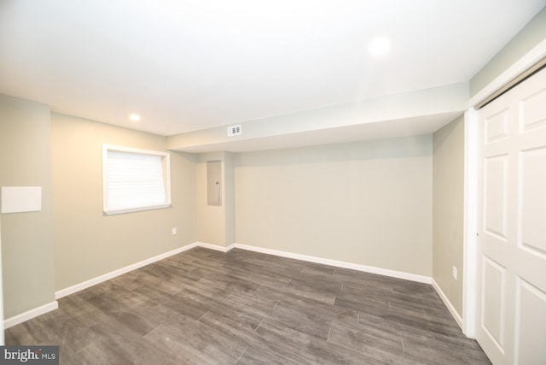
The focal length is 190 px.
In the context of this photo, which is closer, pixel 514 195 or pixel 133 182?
pixel 514 195

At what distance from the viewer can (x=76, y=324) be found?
1944 millimetres

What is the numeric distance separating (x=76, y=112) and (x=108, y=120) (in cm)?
34

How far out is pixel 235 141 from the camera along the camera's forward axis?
302 centimetres

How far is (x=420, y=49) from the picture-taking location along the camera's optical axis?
133 cm

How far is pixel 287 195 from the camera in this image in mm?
3627

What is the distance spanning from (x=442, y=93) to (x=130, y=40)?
105 inches

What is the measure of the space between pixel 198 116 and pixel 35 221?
7.14ft

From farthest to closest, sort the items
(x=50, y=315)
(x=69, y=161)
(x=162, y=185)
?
(x=162, y=185) → (x=69, y=161) → (x=50, y=315)

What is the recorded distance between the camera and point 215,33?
1.19 metres

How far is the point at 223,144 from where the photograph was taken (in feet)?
10.5

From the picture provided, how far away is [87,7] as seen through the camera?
1000 mm

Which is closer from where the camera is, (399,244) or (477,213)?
(477,213)

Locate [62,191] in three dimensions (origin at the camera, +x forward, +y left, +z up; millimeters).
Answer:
(2449, 2764, -112)

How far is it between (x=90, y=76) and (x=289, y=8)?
182 centimetres

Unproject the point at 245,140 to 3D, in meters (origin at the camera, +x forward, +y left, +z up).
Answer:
(2.94, 0.44, 0.66)

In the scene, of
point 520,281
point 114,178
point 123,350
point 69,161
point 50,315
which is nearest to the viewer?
point 520,281

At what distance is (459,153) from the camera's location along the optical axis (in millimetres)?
1896

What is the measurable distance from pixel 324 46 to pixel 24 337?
3.68 meters

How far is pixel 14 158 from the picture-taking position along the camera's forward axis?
196 centimetres

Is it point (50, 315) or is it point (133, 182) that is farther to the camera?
point (133, 182)

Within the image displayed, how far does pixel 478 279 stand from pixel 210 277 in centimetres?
315

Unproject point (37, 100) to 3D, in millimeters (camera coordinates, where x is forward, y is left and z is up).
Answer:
(2064, 2604, 907)
